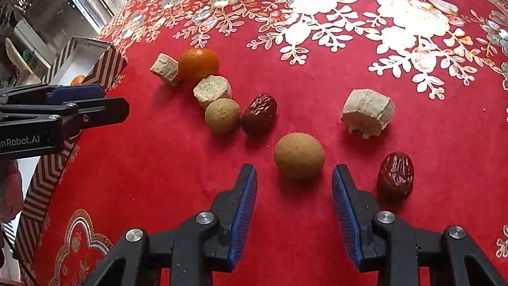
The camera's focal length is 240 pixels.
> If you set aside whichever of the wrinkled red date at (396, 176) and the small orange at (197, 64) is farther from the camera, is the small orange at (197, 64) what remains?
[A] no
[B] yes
[A] no
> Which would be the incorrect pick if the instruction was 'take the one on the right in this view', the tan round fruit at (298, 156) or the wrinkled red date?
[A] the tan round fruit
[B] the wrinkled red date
[A] the tan round fruit
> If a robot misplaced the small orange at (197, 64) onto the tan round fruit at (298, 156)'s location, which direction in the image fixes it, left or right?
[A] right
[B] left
[B] left
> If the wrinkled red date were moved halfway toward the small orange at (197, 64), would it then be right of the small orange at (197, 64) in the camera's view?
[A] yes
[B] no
[A] yes
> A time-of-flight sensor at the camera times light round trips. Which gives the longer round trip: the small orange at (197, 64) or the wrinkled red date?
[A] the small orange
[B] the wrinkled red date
[A] the small orange
